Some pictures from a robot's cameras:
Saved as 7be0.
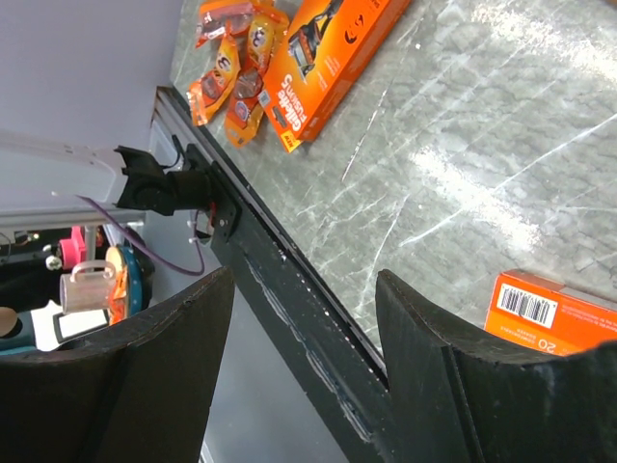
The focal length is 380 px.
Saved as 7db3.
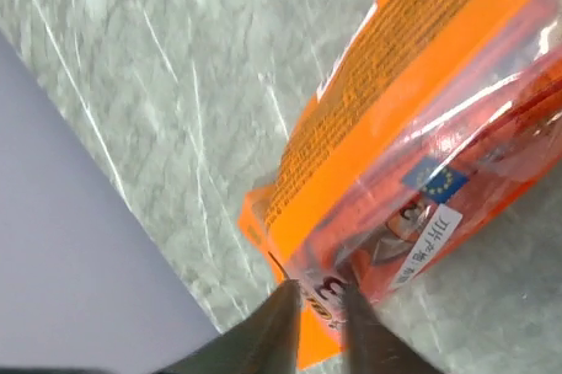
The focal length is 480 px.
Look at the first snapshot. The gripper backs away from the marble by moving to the left.
